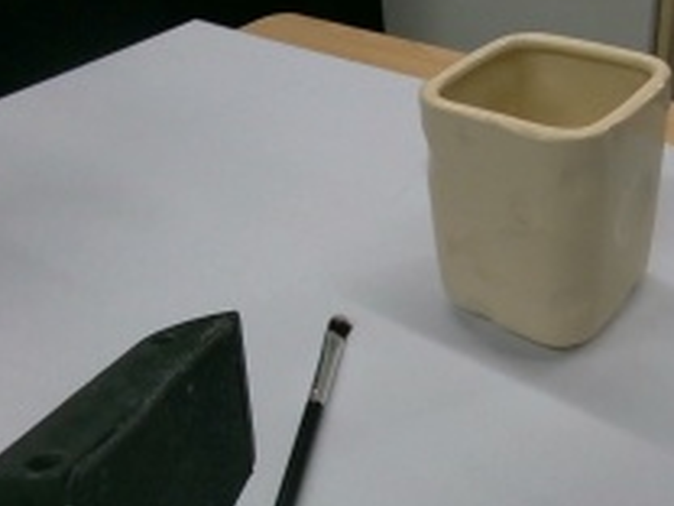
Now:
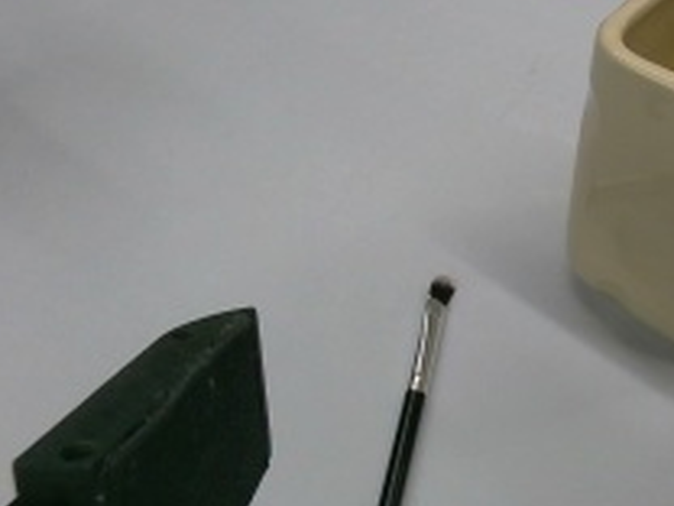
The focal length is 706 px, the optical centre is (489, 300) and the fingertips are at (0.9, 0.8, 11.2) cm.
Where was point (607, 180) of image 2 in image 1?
[450, 206]
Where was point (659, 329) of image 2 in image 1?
[519, 331]
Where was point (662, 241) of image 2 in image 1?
[498, 247]
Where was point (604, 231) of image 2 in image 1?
[461, 256]
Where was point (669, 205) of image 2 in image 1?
[493, 214]
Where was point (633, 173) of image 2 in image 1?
[467, 199]
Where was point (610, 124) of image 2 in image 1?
[443, 164]
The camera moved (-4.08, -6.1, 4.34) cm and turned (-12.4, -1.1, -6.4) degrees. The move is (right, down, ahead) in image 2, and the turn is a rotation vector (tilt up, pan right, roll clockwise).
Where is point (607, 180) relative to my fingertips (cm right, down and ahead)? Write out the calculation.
Same point in image 1: (450, 206)
Lens distortion: small
Corrected for the turn = (450, 206) rotated by (12.4, 1.1, 6.4) degrees = (482, 40)
Shift in y = 40 - 180 = -140 px
Pixels from centre = 40 - 300 = -260 px
Depth = (focal length × move down - pixels from centre × move ahead) / shift = (706 × (-6.1) - (-260) × 4.34) / (-140) = (-4306.6 - (-1128.4)) / (-140) = -3178.2 / (-140) = 22.7 cm
Right of the camera = (x - centre x) × depth / focal length = (607 - 489) × 22.7 / 706 = 3.8 cm
Down from the camera = (y - centre y) × depth / focal length = (180 - 300) × 22.7 / 706 = -3.9 cm
From the fingertips = (right, down, depth) - fingertips = (3.8, -3.9, 22.7) - (0.9, 0.8, 11.2) = (2.9, -4.7, 11.5) cm
Is that point where the fingertips would close? no
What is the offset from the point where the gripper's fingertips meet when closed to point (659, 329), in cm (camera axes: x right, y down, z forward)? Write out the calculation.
Same point in image 1: (519, 331)
Lens distortion: small
Corrected for the turn = (519, 331) rotated by (12.4, 1.1, 6.4) degrees = (538, 181)
Shift in y = 181 - 329 = -148 px
Pixels from centre = 181 - 300 = -119 px
Depth = (focal length × move down - pixels from centre × move ahead) / shift = (706 × (-6.1) - (-119) × 4.34) / (-148) = (-4306.6 - (-516.46)) / (-148) = -3790.14 / (-148) = 25.6 cm
Right of the camera = (x - centre x) × depth / focal length = (659 - 489) × 25.6 / 706 = 6.2 cm
Down from the camera = (y - centre y) × depth / focal length = (329 - 300) × 25.6 / 706 = 1.1 cm
From the fingertips = (right, down, depth) - fingertips = (6.2, 1.1, 25.6) - (0.9, 0.8, 11.2) = (5.3, 0.3, 14.4) cm
Is that point where the fingertips would close? no
